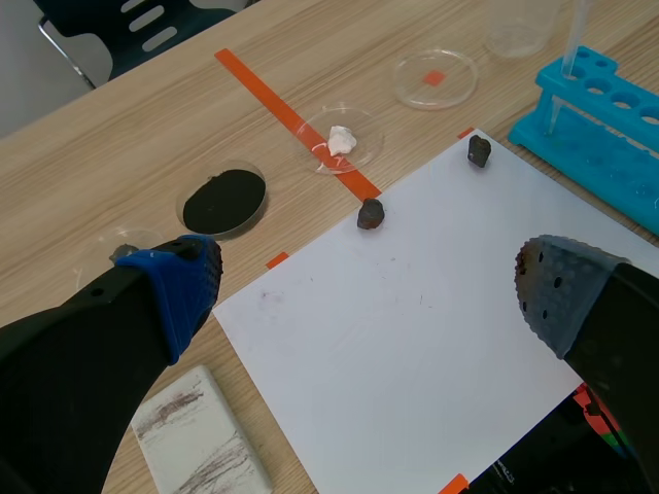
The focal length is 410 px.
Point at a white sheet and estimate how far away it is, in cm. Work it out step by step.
Position in the image: (412, 351)
Edges: (385, 220), (529, 429)
Span in the image = sqrt((529 - 385)^2 + (429 - 220)^2) = 254 px
True span: about 18.7 cm
Depth = focal length * true span / span in the image = 410 * 18.7 / 254 = 30.2 cm
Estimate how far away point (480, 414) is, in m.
0.261
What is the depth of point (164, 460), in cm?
26.2
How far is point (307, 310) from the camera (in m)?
0.318
